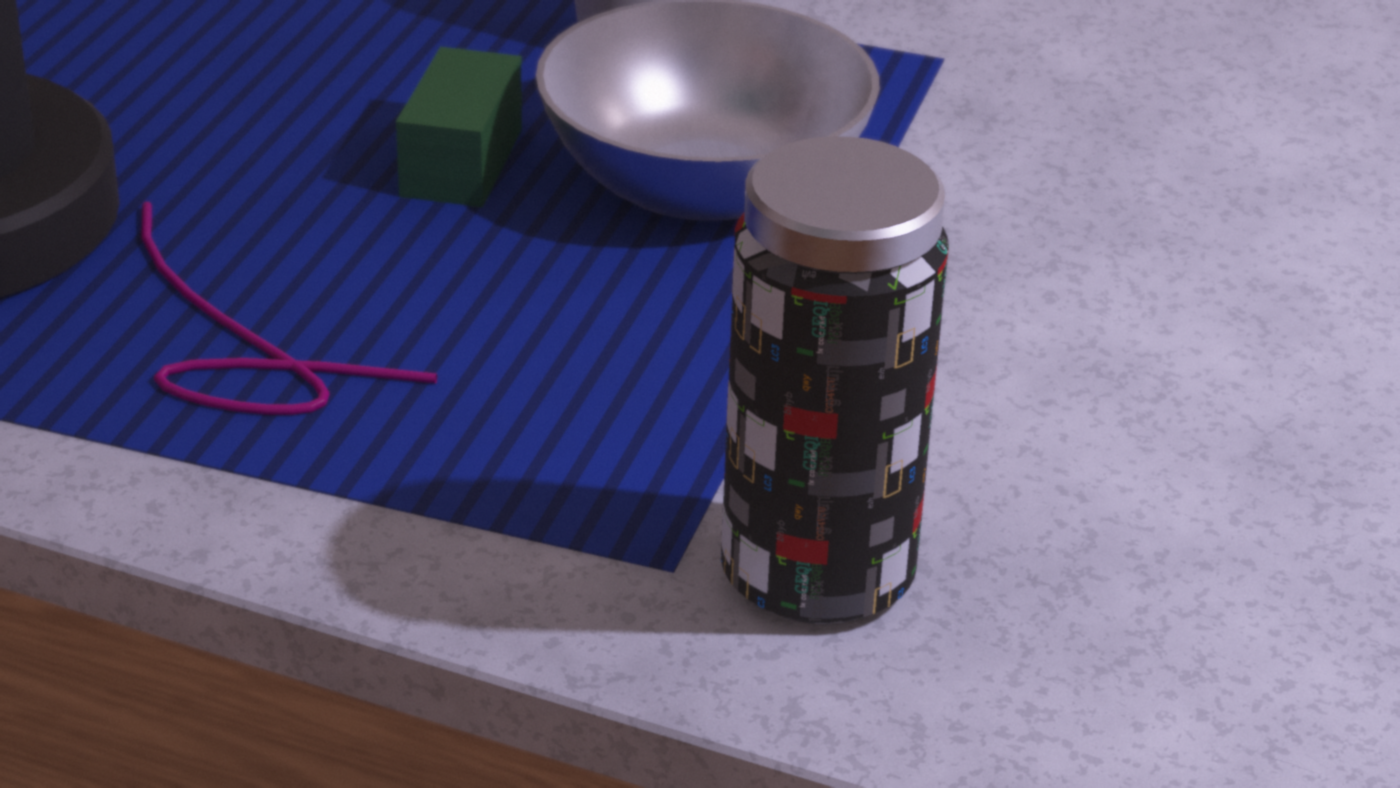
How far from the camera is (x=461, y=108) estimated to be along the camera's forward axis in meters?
1.06

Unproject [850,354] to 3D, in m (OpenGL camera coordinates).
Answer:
(0.046, 0.012, -0.790)

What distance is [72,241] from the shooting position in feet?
3.32

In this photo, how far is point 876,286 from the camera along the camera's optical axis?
0.78 m

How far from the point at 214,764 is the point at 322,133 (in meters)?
0.96

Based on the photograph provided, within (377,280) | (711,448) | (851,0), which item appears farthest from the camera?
(851,0)

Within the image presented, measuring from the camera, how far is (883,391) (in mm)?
801

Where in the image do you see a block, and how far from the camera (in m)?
(459,126), 1.051 m

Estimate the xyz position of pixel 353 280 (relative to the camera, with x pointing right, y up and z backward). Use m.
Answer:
(-0.136, 0.045, -1.020)

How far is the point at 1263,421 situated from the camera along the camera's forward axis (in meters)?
0.96

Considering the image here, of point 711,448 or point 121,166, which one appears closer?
point 711,448

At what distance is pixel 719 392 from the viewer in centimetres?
96.5

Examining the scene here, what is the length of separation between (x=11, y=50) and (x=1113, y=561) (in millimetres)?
460

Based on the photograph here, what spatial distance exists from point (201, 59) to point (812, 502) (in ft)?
1.54

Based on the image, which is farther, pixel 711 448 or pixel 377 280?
pixel 377 280

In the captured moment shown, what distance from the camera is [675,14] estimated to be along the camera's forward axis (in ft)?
3.67

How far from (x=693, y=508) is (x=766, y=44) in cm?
28.6

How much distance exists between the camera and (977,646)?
85.2 centimetres
